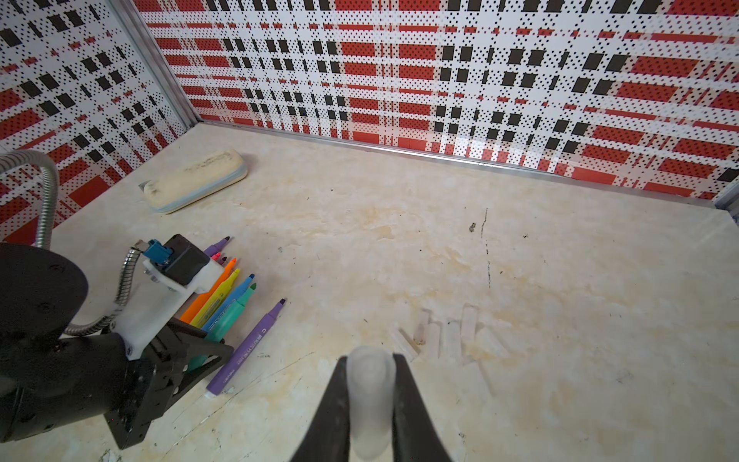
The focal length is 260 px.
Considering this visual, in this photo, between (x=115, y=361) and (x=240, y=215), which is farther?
(x=240, y=215)

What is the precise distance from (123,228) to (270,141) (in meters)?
0.323

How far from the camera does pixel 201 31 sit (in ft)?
1.865

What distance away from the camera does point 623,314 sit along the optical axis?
32.4 centimetres

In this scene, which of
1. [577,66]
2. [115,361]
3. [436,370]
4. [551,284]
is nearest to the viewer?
[115,361]

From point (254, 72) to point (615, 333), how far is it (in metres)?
0.787

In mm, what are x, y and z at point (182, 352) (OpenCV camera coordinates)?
(-168, 104, 229)

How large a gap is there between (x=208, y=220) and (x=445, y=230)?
16.60 inches

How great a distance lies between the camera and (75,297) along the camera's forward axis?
0.156m

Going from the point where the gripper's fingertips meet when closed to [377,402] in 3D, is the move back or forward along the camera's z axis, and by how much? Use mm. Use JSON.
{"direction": "back", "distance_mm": 23}

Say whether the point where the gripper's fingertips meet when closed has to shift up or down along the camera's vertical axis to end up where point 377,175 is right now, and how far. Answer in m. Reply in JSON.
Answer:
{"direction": "up", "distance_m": 0.148}

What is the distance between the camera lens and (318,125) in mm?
657

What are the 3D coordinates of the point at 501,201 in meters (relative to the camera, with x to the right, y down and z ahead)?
(0.228, -0.042, 0.457)

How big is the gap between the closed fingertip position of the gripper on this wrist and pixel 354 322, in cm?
25.3

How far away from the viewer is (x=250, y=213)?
476 millimetres

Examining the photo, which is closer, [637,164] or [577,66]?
[577,66]

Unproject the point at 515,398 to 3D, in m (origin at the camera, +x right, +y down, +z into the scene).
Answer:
(0.153, 0.171, 0.277)

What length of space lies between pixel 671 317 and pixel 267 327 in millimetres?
506

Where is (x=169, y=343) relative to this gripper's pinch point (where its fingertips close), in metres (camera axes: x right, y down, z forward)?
(-0.181, 0.046, 0.135)

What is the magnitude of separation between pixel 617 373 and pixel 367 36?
0.587 metres

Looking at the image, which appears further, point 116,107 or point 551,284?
point 116,107

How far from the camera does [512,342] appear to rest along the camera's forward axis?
1.024ft

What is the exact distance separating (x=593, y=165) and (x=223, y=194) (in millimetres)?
716

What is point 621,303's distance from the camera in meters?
0.333

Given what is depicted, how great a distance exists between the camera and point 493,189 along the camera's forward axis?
477 millimetres

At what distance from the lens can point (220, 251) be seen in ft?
1.394

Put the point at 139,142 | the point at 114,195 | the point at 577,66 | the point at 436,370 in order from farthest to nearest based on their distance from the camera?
the point at 139,142 → the point at 114,195 → the point at 577,66 → the point at 436,370
